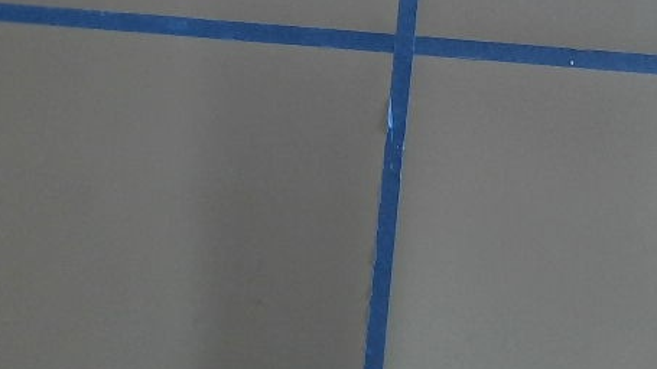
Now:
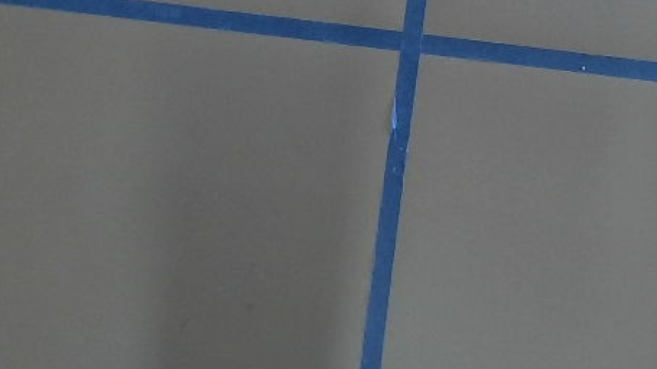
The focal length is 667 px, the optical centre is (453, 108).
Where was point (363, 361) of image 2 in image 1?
[366, 352]
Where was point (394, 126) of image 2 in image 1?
[390, 125]
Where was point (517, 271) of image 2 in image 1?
[514, 263]
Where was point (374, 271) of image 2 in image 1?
[375, 266]
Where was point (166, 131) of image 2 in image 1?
[176, 137]
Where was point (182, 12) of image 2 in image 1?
[188, 24]
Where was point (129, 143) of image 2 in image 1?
[142, 149]
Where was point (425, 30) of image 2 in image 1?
[417, 32]
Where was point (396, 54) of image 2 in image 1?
[389, 55]
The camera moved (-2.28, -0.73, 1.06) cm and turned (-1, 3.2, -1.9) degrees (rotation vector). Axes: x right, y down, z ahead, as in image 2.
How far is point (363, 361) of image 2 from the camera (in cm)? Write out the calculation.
Same point in image 1: (366, 352)
Lens distortion: small
Without the rotation = (366, 352) rotated by (1, -3.2, 1.9) degrees = (321, 337)
Shift in x = 321 − 363 = -42 px
Pixels from centre = 321 − 453 = -132 px
Depth = (focal length × move right − pixels from centre × move ahead) ÷ shift = (667 × (-2.28) − (-132) × 1.06) ÷ (-42) = (-1520.76 − (-139.92)) ÷ (-42) = -1380.84 ÷ (-42) = 32.9 cm
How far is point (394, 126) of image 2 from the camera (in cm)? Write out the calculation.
Same point in image 1: (390, 125)
Lens distortion: small
Without the rotation = (390, 125) rotated by (1, -3.2, 1.9) degrees = (352, 111)
Shift in x = 352 − 394 = -42 px
Pixels from centre = 352 − 453 = -101 px
Depth = (focal length × move right − pixels from centre × move ahead) ÷ shift = (667 × (-2.28) − (-101) × 1.06) ÷ (-42) = (-1520.76 − (-107.06)) ÷ (-42) = -1413.7 ÷ (-42) = 33.7 cm
